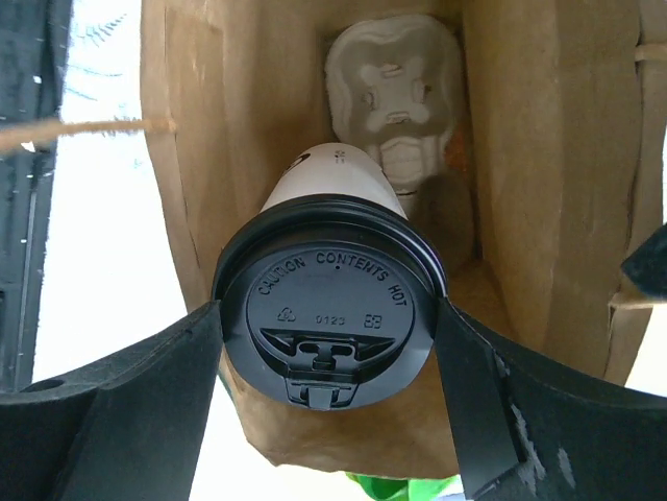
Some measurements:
Tell me the distance from the viewpoint to the point at (x=119, y=85). Tell me briefly.
Estimated at 31.2 centimetres.

the depth at the point at (x=489, y=353)? Tell me briefly.
Maybe 9.4 centimetres.

Which object, the point at (x=214, y=311) or the point at (x=8, y=213), has more distance to the camera? Tell me briefly.
It's the point at (x=8, y=213).

Estimate the true distance between the point at (x=214, y=311) and the point at (x=8, y=213). Tell me briefly.
That's roughly 29.1 centimetres.

